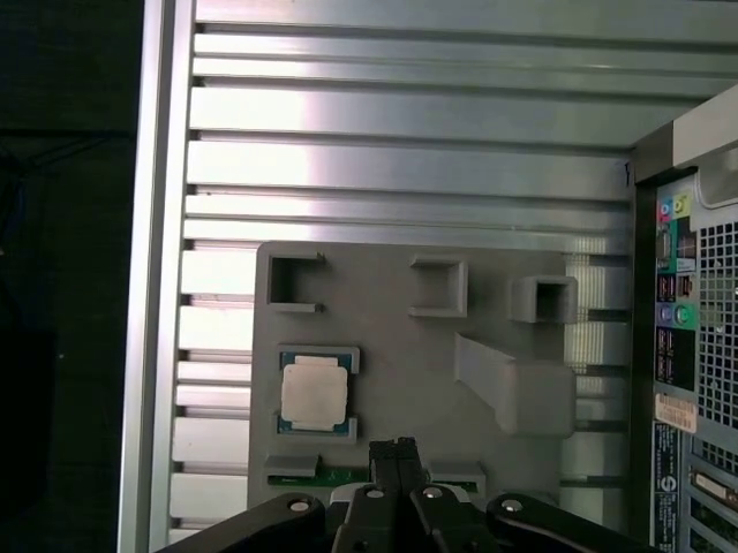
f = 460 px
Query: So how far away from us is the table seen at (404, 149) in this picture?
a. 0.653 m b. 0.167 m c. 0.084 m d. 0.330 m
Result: d
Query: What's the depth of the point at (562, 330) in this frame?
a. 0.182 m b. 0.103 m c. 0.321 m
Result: c
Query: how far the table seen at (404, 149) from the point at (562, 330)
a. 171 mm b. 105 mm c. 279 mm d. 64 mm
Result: a
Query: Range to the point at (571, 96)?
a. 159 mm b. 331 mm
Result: b
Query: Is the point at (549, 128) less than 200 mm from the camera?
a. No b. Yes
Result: a
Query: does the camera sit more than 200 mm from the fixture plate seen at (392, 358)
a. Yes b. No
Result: a
